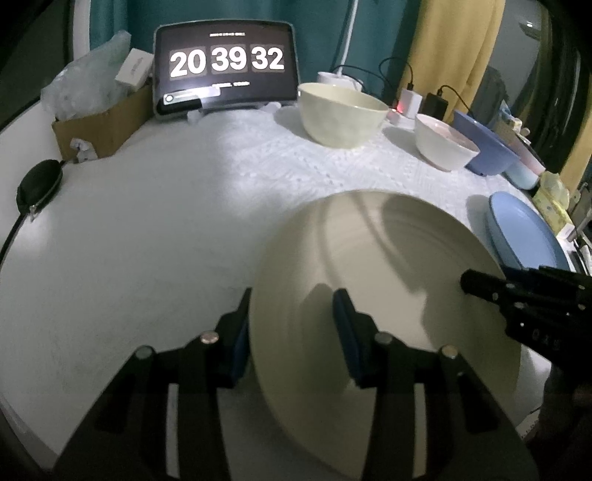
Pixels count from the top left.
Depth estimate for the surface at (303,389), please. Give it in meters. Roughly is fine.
Somewhere near 0.09m.
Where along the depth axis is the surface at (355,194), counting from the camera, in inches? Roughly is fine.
Depth: 6in.
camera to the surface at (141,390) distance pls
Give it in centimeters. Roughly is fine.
Maybe 5cm.
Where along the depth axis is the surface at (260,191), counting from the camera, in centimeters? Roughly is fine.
19cm from the camera.
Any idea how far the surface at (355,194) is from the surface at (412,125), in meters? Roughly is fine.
That's roughly 0.36m.
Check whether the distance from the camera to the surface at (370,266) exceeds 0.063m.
Yes.
